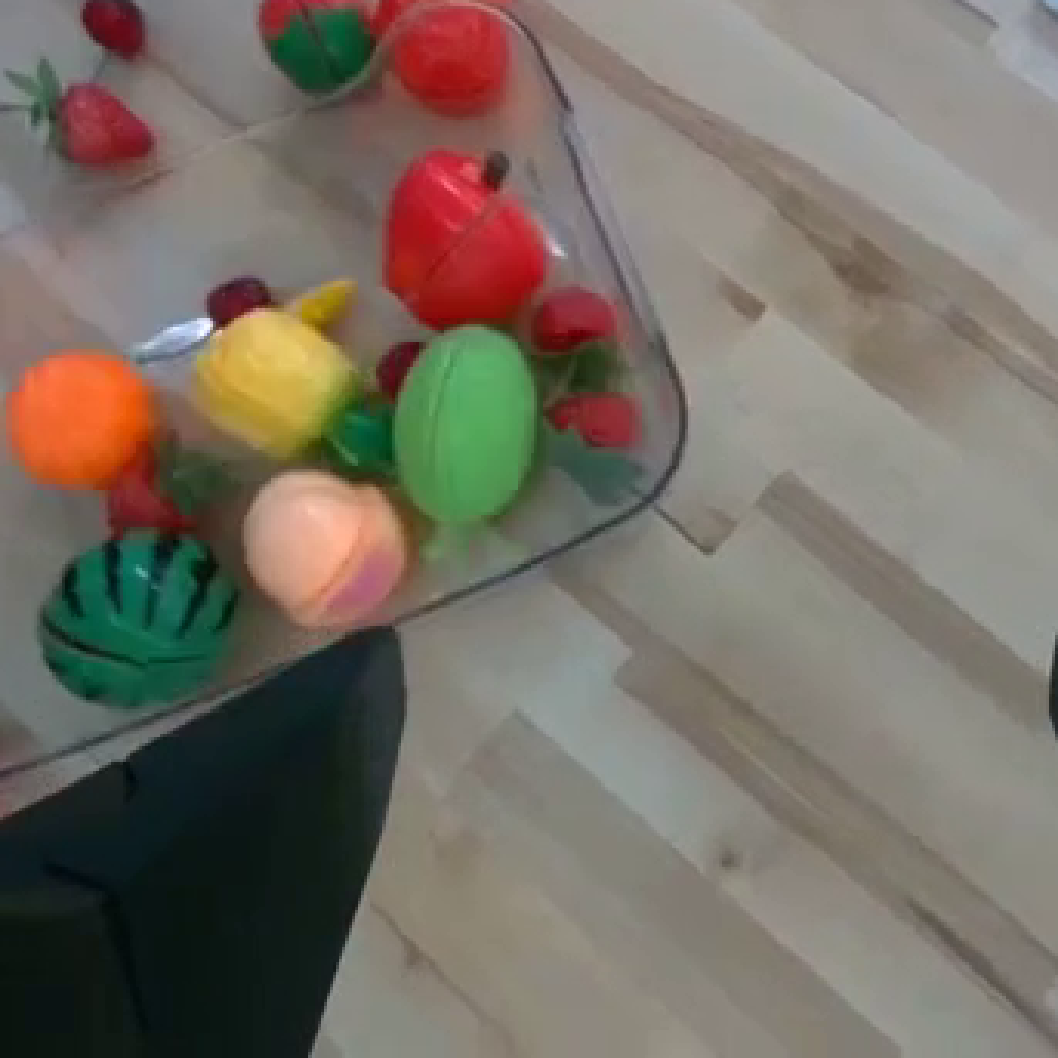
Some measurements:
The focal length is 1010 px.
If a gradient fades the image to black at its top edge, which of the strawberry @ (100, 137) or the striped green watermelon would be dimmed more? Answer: The strawberry.
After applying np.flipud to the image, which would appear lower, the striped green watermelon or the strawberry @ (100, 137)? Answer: The strawberry.
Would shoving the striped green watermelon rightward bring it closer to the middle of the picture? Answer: Yes.
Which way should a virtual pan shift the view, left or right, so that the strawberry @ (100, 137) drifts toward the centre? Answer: Left.
